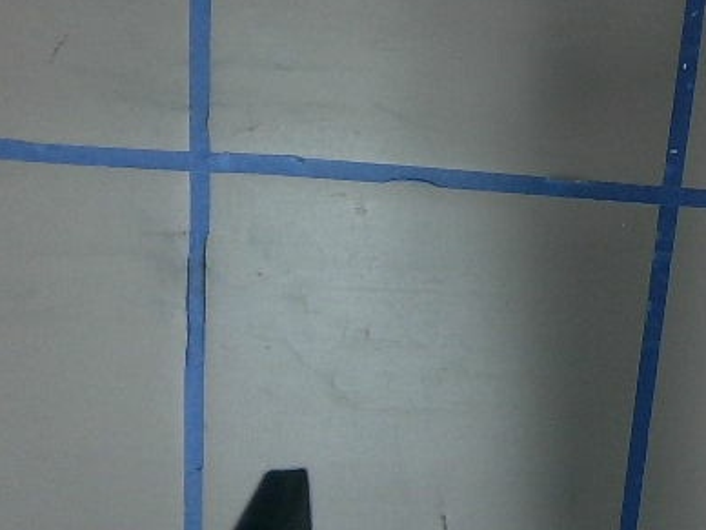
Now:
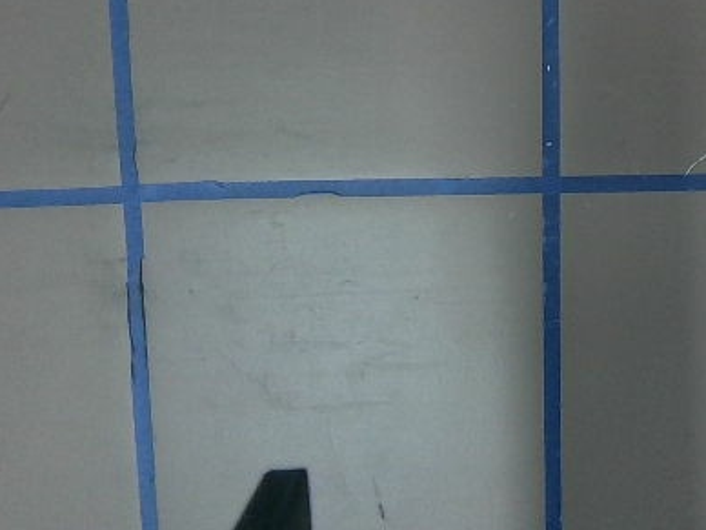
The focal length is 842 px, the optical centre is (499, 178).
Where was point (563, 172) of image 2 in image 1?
[685, 183]
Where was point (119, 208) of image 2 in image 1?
[185, 176]
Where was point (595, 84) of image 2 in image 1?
out of view
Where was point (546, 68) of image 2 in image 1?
[683, 66]
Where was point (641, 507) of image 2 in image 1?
out of view
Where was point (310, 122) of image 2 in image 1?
[410, 101]
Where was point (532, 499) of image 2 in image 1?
[605, 524]
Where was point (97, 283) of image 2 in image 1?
[154, 256]
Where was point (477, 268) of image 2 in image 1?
[578, 279]
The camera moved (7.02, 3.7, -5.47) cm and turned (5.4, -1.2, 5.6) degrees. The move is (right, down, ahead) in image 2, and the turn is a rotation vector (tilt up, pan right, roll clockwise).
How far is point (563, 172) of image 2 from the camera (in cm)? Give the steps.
Same point in image 1: (685, 183)
Lens distortion: small
Corrected for the turn = (685, 183) rotated by (-5.4, 1.2, -5.6) degrees = (708, 243)
Disparity in x = 708 - 563 = 145 px
Pixels from centre = 708 - 499 = 209 px
Depth = (focal length · move right - pixels from centre · move ahead) / disparity = (842 · 7.02 - 209 · (-5.47)) / 145 = (5910.84 - (-1143.23)) / 145 = 7054.07 / 145 = 48.6 cm
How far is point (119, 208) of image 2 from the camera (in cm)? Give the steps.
Same point in image 1: (185, 176)
Lens distortion: small
Corrected for the turn = (185, 176) rotated by (-5.4, 1.2, -5.6) degrees = (208, 285)
Disparity in x = 208 - 119 = 89 px
Pixels from centre = 208 - 499 = -291 px
Depth = (focal length · move right - pixels from centre · move ahead) / disparity = (842 · 7.02 - (-291) · (-5.47)) / 89 = (5910.84 - 1591.77) / 89 = 4319.07 / 89 = 48.5 cm
